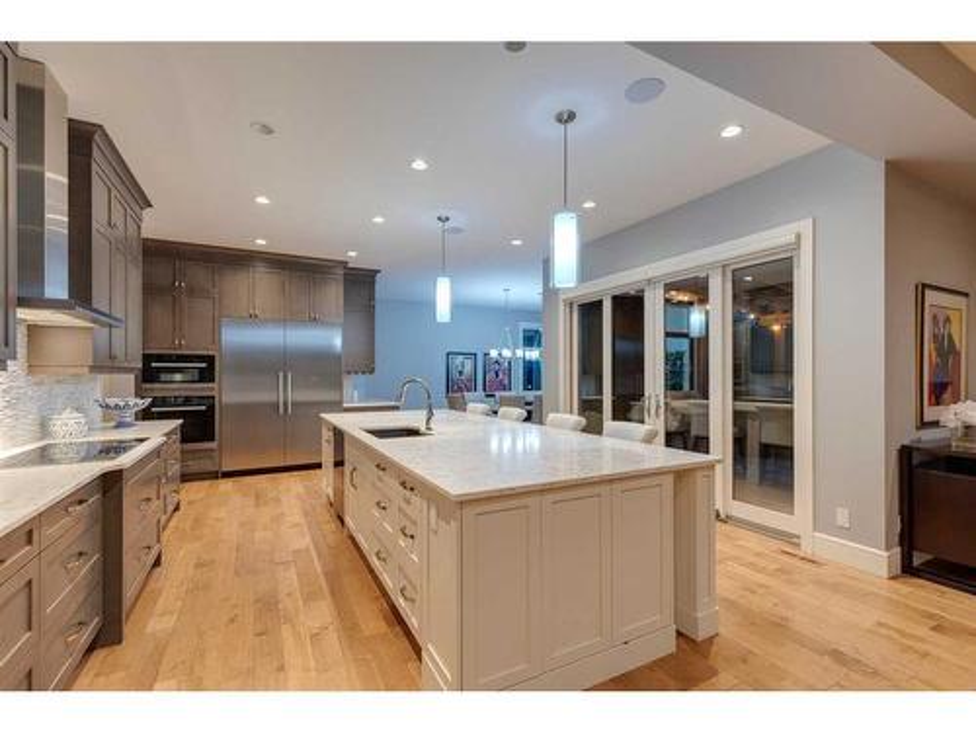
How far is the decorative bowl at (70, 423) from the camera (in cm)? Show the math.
Edge pixels: (47, 425), (88, 425)
Physical span ≈ 25.7 cm
Apparent span = 88 - 47 = 41 px
Focal length ≈ 470 px
Depth = focal length × physical span / apparent span = 470 × 25.7 / 41 = 294.6 cm
